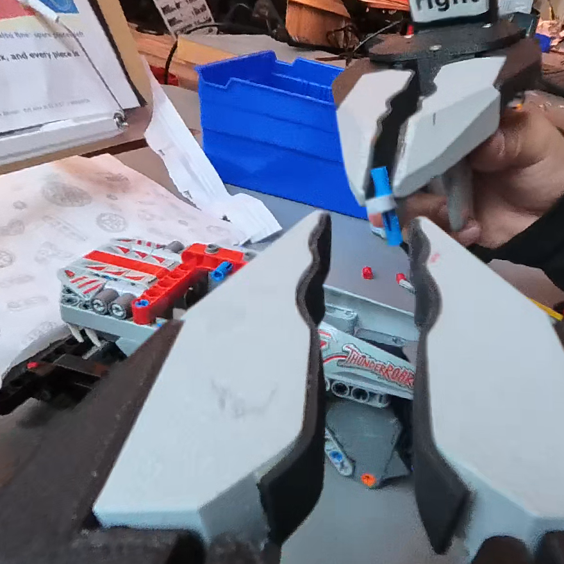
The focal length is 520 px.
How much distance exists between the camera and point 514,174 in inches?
10.00

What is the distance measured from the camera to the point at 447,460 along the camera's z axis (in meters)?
0.067

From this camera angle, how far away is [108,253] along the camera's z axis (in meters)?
0.244

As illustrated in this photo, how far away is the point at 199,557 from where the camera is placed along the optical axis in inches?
2.65

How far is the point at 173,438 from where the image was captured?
7.8cm

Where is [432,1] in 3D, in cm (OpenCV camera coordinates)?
(7.8, -14.2, 24.8)

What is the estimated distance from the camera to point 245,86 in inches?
17.84

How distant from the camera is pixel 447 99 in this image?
171 mm

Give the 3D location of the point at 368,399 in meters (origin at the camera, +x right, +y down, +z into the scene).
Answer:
(0.037, 0.048, 0.207)

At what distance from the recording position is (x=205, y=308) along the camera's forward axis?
0.102 meters

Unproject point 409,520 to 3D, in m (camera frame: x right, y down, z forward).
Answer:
(0.058, 0.104, 0.221)

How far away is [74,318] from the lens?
223 millimetres
